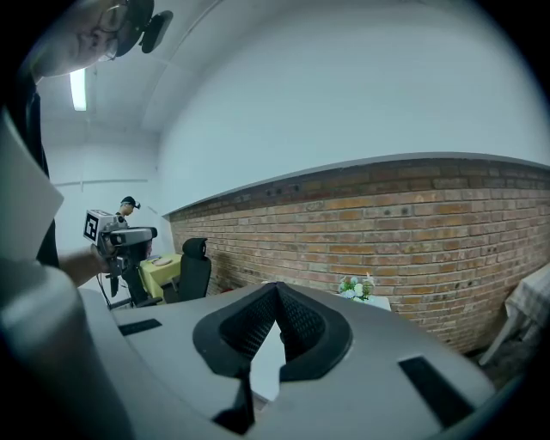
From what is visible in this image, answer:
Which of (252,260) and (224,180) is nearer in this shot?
(224,180)

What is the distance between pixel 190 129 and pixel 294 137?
1278 millimetres

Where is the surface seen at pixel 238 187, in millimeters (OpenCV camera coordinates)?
(-242, -205, 792)

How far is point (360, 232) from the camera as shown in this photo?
579 millimetres

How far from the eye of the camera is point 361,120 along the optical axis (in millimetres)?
392

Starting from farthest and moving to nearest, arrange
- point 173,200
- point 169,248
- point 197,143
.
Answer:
1. point 169,248
2. point 173,200
3. point 197,143

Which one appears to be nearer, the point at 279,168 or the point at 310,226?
the point at 279,168

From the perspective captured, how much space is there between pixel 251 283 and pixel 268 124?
45.27 inches

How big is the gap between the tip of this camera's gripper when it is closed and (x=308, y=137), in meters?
0.606

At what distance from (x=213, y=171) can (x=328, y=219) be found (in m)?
0.867

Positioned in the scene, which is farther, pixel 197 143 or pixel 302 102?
pixel 197 143

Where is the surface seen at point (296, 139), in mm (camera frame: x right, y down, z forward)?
(94, -375, 545)

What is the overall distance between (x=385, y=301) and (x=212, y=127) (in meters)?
1.641

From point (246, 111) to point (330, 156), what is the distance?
62.4cm

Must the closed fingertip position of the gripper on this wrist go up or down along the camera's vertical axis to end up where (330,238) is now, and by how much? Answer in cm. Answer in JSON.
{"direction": "down", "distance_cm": 4.6}

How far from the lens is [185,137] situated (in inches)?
45.18

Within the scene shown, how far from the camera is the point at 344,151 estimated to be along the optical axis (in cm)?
45.3

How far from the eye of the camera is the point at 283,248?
2.704 feet

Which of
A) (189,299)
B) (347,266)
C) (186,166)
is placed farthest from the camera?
(186,166)

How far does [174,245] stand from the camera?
2079mm

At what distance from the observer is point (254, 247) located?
0.956 meters

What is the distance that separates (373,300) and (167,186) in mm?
2487

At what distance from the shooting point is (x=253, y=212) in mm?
919

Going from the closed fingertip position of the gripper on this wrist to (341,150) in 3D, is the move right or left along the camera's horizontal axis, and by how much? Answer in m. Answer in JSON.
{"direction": "right", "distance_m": 0.269}

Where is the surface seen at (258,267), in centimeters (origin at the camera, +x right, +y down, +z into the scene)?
(-14.2, 36.9, 96.2)

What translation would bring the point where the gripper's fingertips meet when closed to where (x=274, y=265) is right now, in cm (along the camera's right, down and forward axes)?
(-0.7, 26.9, 77.0)

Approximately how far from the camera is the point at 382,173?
19.29 inches
